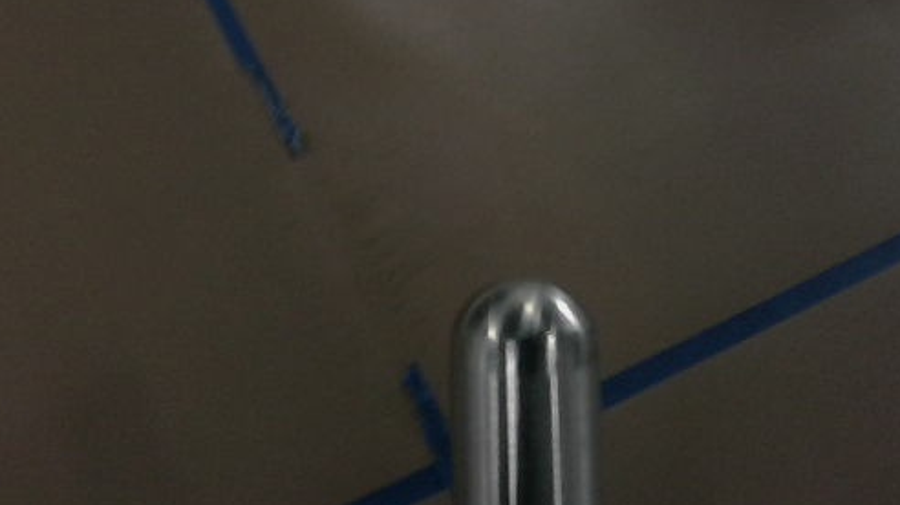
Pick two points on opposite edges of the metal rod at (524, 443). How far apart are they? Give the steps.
Real span ≈ 2.0 cm
Opposite edges: (455, 445), (594, 442)
Apparent span = √((594 - 455)² + (445 - 442)²) = 139 px
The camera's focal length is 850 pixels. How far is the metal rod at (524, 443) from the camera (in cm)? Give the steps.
Depth = focal length × real span / apparent span = 850 × 2.0 / 139 = 12.2 cm
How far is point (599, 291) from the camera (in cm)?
32.6
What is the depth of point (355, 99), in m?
0.366
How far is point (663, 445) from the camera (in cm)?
30.0
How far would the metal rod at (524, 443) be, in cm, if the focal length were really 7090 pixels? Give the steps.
Depth = focal length × real span / apparent span = 7090 × 2.0 / 139 = 102.0 cm
